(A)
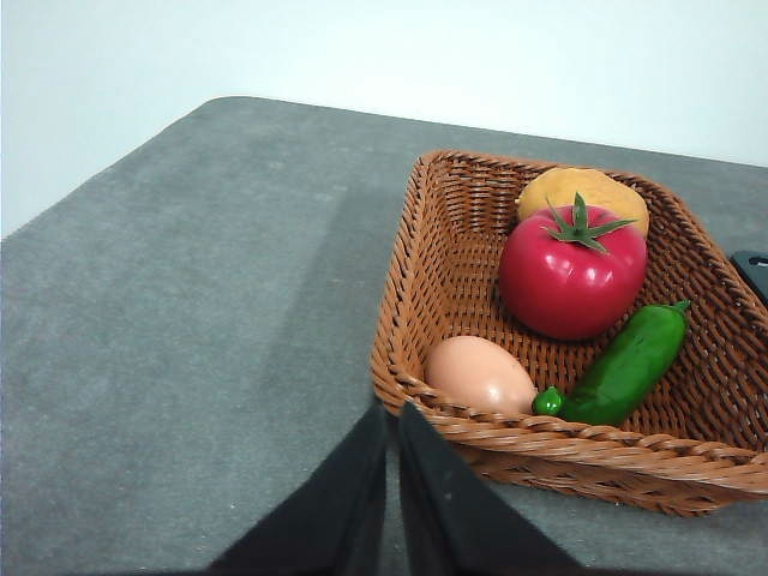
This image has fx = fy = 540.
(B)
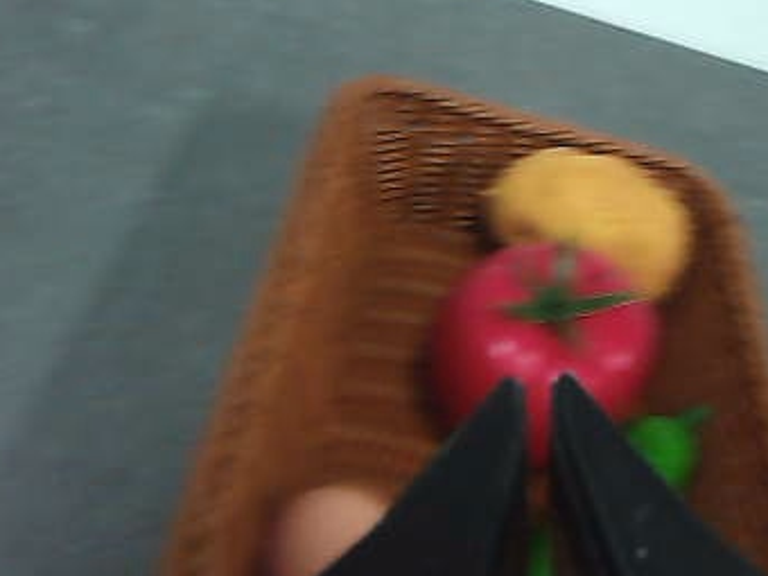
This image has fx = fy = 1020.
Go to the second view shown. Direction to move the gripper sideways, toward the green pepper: right.
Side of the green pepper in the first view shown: right.
